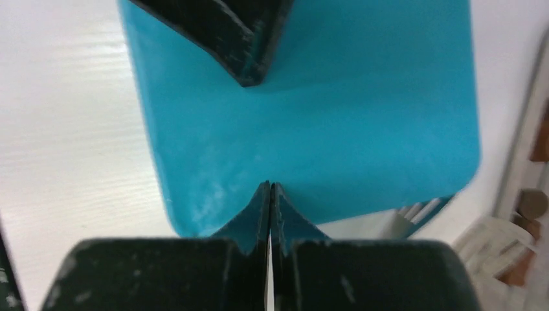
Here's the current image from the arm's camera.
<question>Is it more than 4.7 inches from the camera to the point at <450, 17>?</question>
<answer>Yes</answer>
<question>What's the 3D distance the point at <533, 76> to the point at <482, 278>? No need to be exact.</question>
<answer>About 7 inches</answer>
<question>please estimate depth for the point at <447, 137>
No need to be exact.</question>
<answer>About 6 inches</answer>
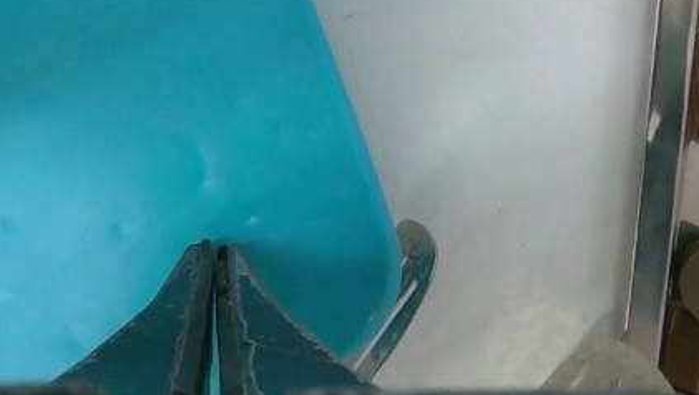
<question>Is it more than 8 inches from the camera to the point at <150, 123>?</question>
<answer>No</answer>
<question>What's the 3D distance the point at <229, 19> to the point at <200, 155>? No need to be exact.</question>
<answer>About 1 inch</answer>
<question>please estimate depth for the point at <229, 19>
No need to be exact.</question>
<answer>About 6 inches</answer>
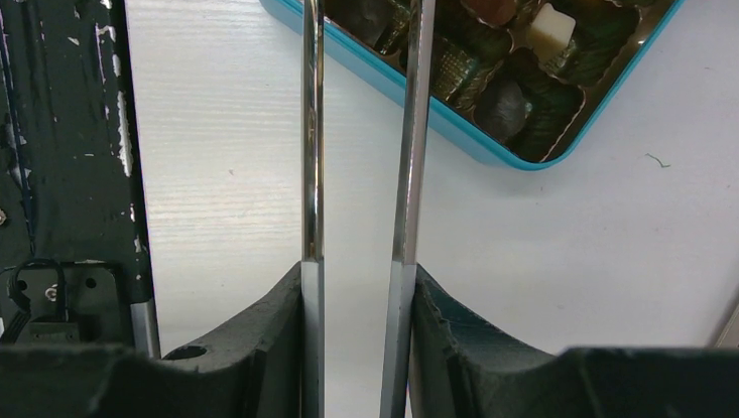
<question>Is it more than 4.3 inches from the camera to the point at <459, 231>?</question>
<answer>Yes</answer>
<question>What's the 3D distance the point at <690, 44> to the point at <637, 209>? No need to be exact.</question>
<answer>About 4 inches</answer>
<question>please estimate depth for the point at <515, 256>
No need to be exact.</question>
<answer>About 11 inches</answer>
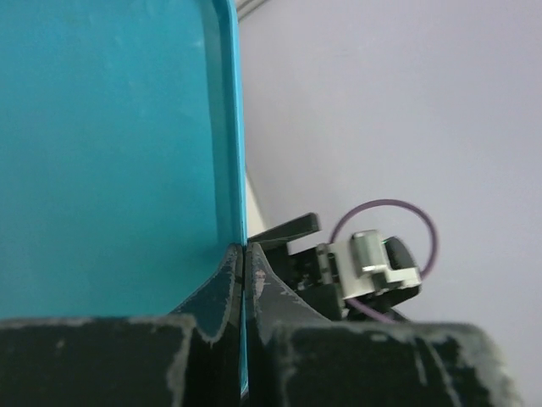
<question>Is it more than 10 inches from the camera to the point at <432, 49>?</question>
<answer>Yes</answer>
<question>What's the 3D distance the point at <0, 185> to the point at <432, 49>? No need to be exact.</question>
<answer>About 29 inches</answer>
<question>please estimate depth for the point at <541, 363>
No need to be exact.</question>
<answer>About 27 inches</answer>
